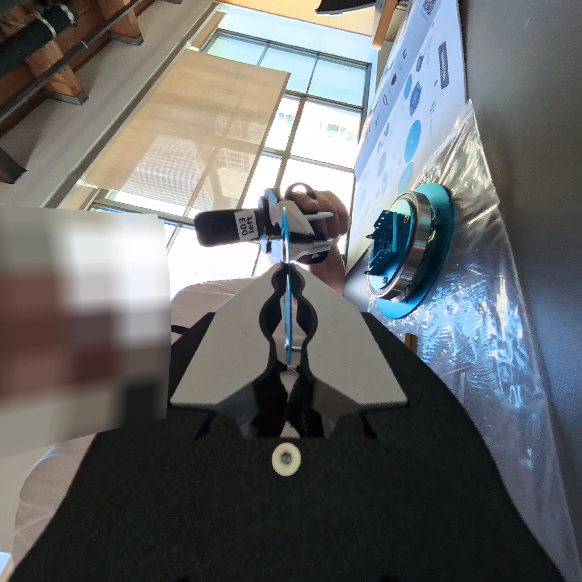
- Quick one: depth of the spot at pixel (433, 226)? A rough figure will do. Don't use digits.
- eighteen centimetres
- What is the distance between the camera and the spot at pixel (289, 99)? A rough figure will do. Don't use digits.
- three hundred eighteen centimetres
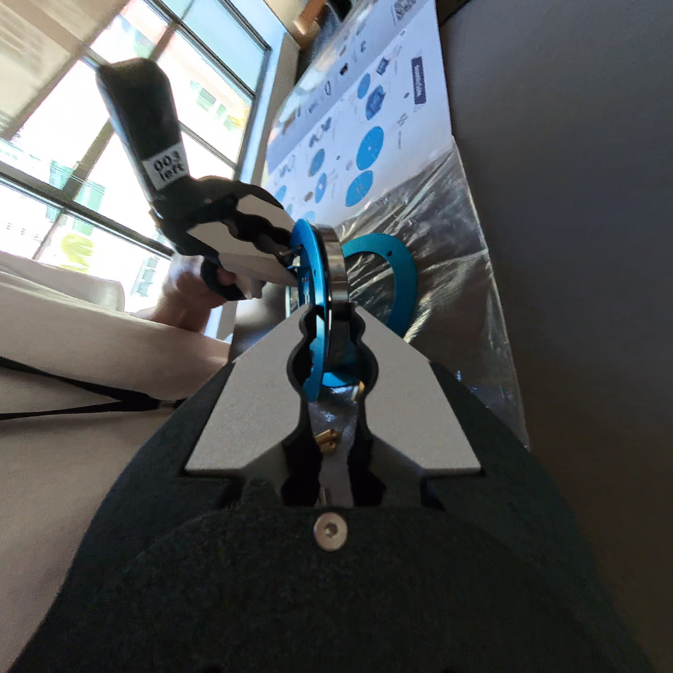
- Quick one: depth of the spot at pixel (401, 574)? A rough figure will do. Don't use digits.
- four centimetres
- What is the distance between the camera and the spot at pixel (101, 196)? A rough figure will do. Don't use digits.
- one hundred seventy-four centimetres
